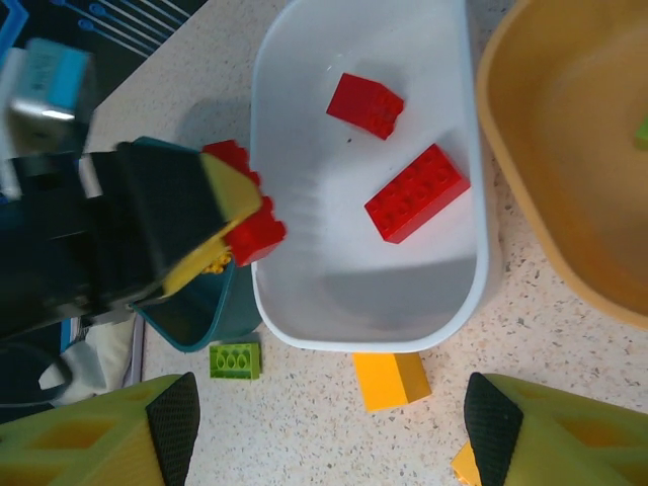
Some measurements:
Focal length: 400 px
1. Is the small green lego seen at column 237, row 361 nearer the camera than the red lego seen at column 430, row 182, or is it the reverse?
the red lego
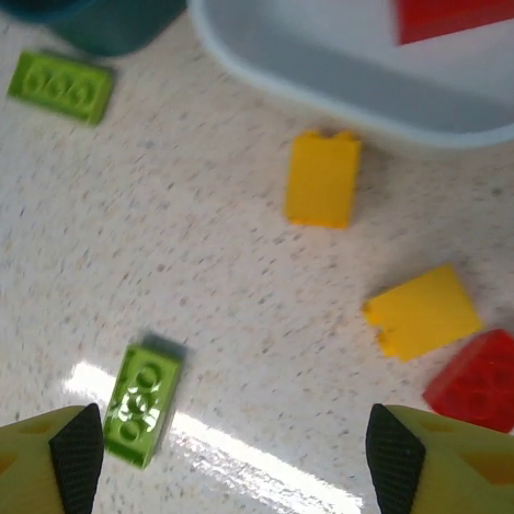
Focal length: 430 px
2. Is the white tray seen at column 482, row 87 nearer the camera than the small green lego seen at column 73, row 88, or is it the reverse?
the white tray
